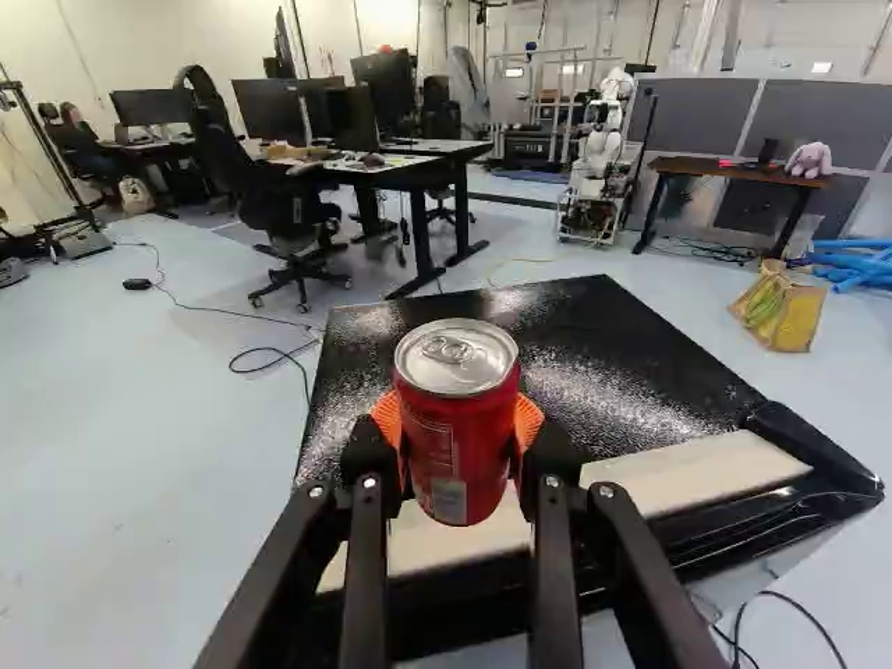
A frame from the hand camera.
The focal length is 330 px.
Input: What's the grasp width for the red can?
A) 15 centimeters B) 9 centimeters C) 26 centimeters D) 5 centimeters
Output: D
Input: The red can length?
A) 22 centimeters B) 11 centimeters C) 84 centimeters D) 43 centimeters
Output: B
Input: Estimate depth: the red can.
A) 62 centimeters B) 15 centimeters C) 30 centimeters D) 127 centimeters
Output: B
